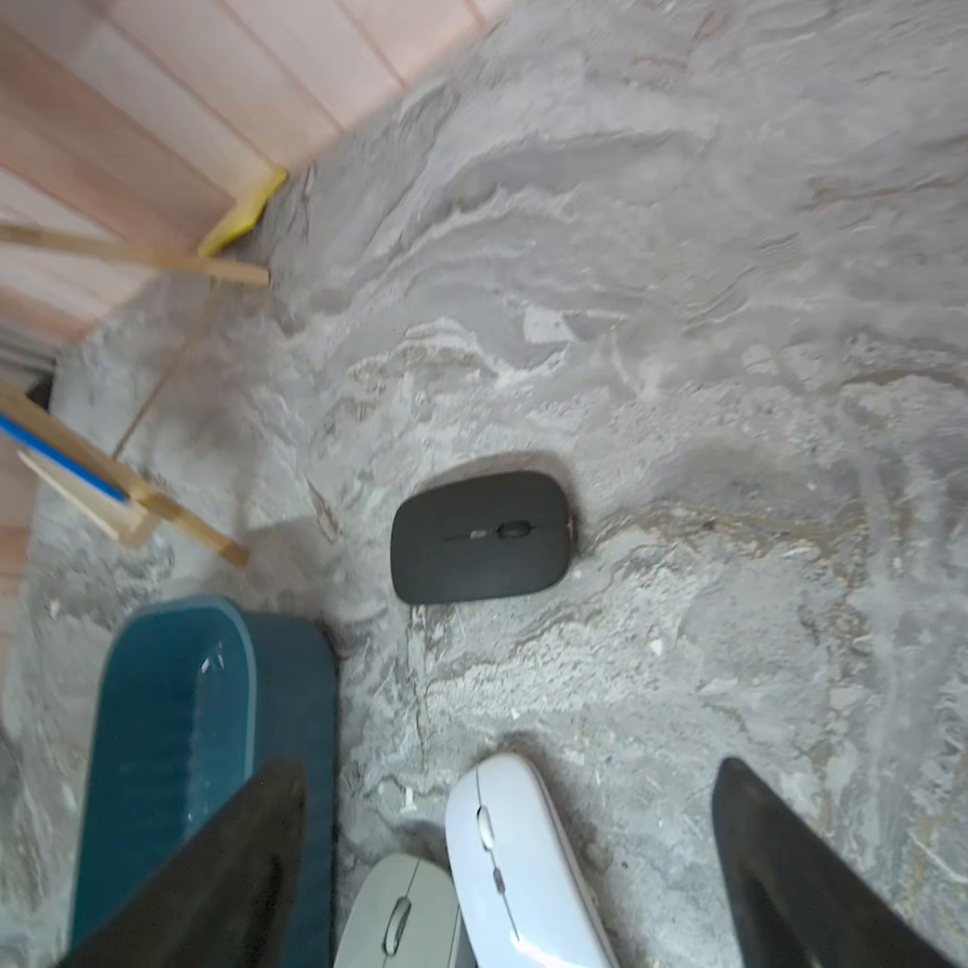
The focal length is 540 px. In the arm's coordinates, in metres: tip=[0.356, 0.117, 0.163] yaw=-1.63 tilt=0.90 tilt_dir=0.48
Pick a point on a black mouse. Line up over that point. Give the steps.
Black mouse: at (481, 537)
Going straight down, the gripper lands at: (721, 705)
Gap right in the picture ~ -0.107 m
Gap up in the picture ~ 0.071 m
Picture right, in the arm's axes = (cos(yaw), sin(yaw)) = (cos(-1.63), sin(-1.63)) = (-0.059, -0.998)
Picture up, in the arm's axes = (-sin(yaw), cos(yaw)) = (0.998, -0.059)
Move = gap right * picture right + gap up * picture up = -0.107 * (-0.059, -0.998) + 0.071 * (0.998, -0.059) = (0.077, 0.103) m
Goal = tip + move = (0.356, 0.117) + (0.077, 0.103) = (0.433, 0.220) m
Distance to move = sqrt(0.077**2 + 0.103**2) = 0.129 m
Lined up to begin with (within 0.02 m)? 0.129 >= 0.02, so no
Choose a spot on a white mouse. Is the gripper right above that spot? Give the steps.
White mouse: at (519, 864)
Going straight down, the gripper lands at: (721, 705)
Gap right in the picture ~ -0.084 m
Gap up in the picture ~ -0.061 m
Picture right, in the arm's axes = (cos(yaw), sin(yaw)) = (cos(-1.63), sin(-1.63)) = (-0.059, -0.998)
Picture up, in the arm's axes = (-sin(yaw), cos(yaw)) = (0.998, -0.059)
Move = gap right * picture right + gap up * picture up = -0.084 * (-0.059, -0.998) + (-0.061) * (0.998, -0.059) = (-0.056, 0.087) m
Goal = tip + move = (0.356, 0.117) + (-0.056, 0.087) = (0.300, 0.204) m
Distance to move = sqrt((-0.056)**2 + 0.087**2) = 0.103 m
Lined up (within 0.02 m)? 0.103 >= 0.02, so no
